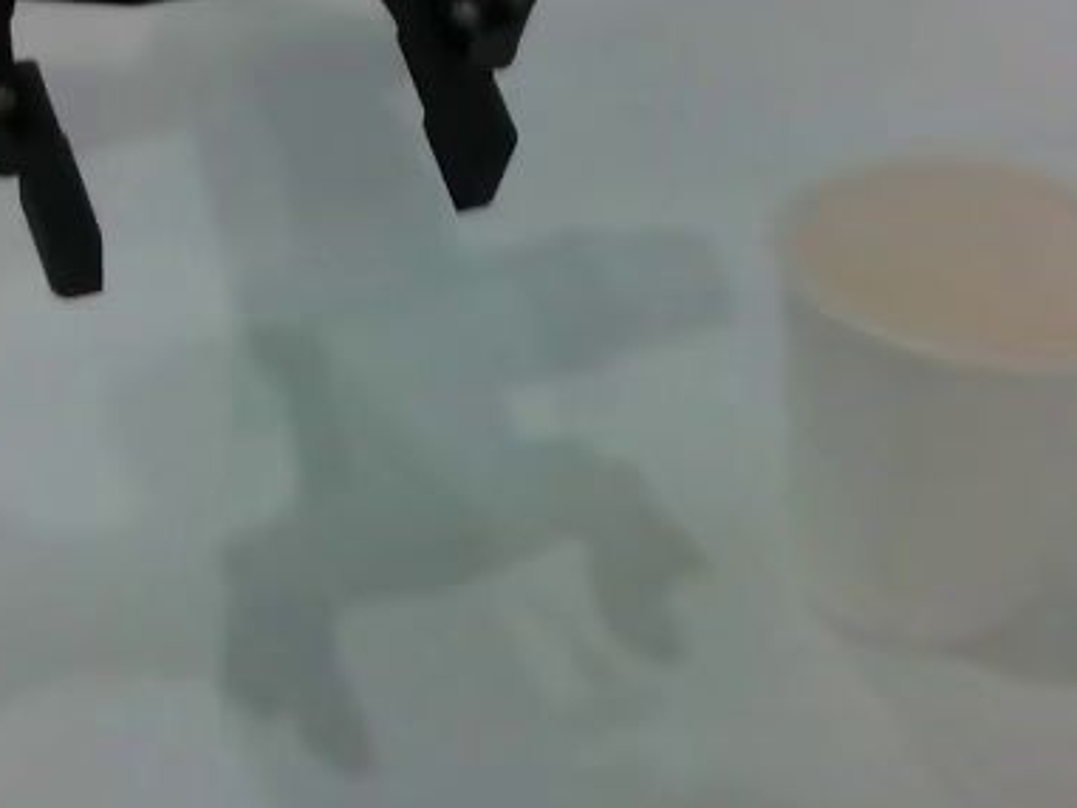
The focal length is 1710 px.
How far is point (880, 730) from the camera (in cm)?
34.6
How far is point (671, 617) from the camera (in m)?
0.370
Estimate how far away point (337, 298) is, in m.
0.459
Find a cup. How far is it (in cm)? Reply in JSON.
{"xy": [982, 312], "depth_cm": 33.8}
